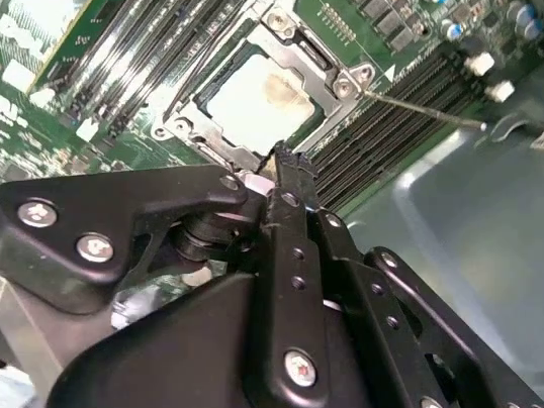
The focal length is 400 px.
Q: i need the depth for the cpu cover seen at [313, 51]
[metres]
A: about 0.187 m
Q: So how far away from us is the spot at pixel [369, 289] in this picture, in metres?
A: about 0.093 m
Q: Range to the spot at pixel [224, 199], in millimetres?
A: about 108 mm
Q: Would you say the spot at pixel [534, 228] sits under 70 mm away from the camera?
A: no
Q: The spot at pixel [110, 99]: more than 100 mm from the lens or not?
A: yes
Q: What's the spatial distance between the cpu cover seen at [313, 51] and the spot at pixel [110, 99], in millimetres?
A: about 101 mm
